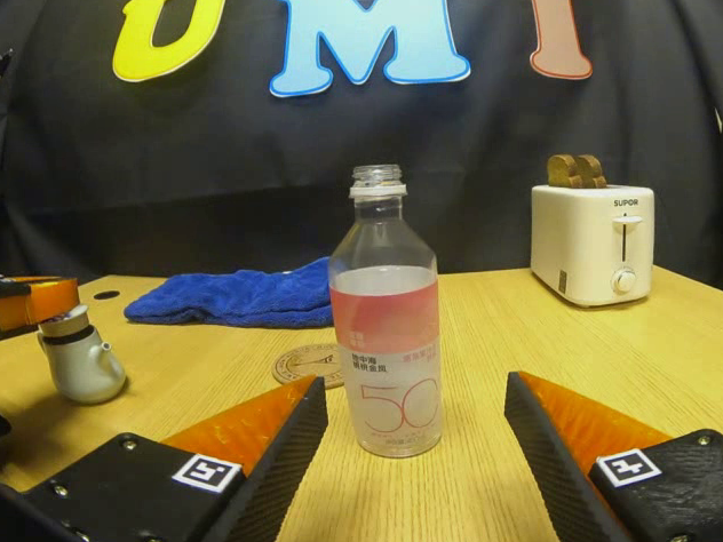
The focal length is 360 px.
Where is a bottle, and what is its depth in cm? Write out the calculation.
Position in the image: (381, 263)
Opposite edges: (333, 313), (437, 308)
Span in the image = √((437 - 333)² + (313 - 308)²) = 104 px
True span ≈ 4.8 cm
Distance from the camera = focal length × true span / span in the image = 360 × 4.8 / 104 = 16.6 cm
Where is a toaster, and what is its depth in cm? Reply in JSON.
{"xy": [589, 220], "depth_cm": 36.3}
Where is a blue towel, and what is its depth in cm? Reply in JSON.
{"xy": [249, 297], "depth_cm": 43.5}
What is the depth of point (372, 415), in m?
0.171
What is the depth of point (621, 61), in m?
0.539
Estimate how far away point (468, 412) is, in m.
0.226
